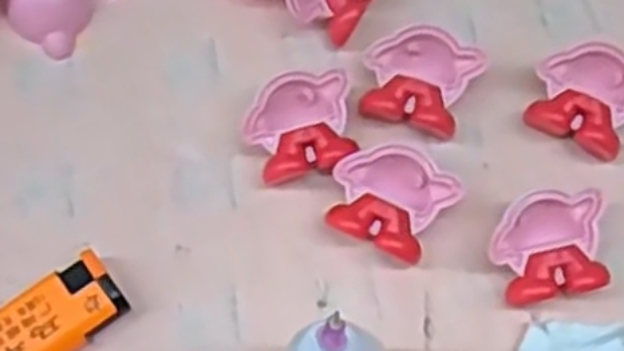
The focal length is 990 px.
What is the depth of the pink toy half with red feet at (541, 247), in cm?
30.5
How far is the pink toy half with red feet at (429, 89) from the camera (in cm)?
32.5
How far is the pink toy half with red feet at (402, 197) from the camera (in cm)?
31.1
